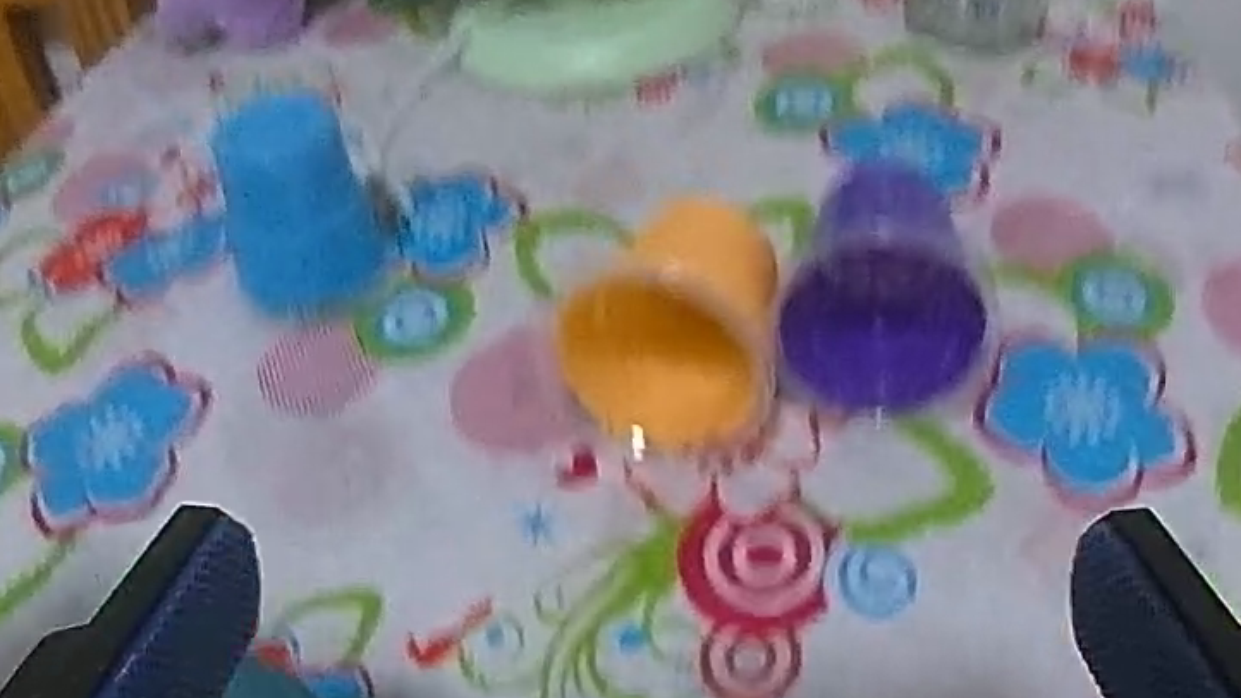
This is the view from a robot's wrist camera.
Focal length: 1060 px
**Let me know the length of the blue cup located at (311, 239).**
0.091 metres

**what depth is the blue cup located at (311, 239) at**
0.406 metres

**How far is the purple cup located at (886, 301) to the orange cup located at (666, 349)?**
0.087 metres

